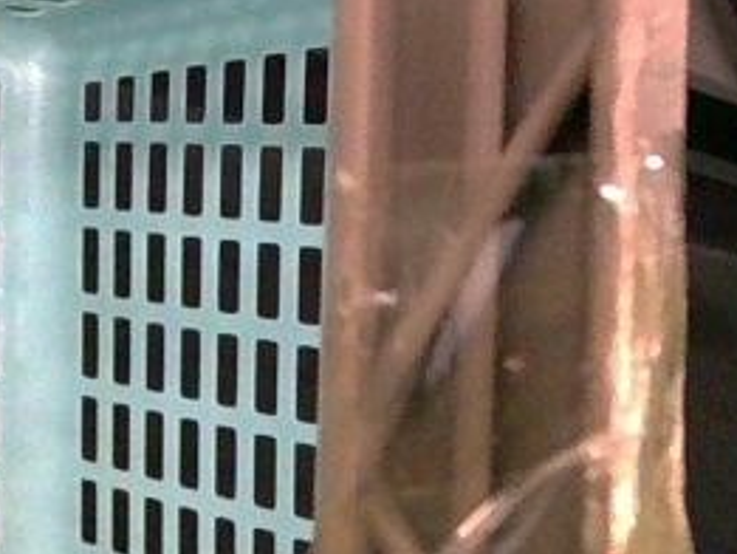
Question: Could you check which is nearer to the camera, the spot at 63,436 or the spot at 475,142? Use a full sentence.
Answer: In this photo, of the spot at 63,436 and the spot at 475,142, the one closer to the camera is the spot at 475,142.

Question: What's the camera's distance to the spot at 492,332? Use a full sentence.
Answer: From the viewpoint of this photo, the spot at 492,332 is 7.4 centimetres away.

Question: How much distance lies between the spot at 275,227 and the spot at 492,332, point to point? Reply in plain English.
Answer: Straight-line distance, the spot at 275,227 to the spot at 492,332: 23.2 centimetres.

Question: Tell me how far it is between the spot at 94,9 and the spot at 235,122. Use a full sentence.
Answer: Between the spot at 94,9 and the spot at 235,122, the distance is 5.6 centimetres.

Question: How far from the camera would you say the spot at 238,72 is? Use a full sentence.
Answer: Seen from the camera, the spot at 238,72 lies at a depth of 30.4 centimetres.

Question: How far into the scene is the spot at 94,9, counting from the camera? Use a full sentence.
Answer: Relative to the camera, the spot at 94,9 sits at a depth of 32.1 centimetres.

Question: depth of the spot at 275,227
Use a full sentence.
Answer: The camera sees the spot at 275,227 at a depth of 30.3 centimetres.

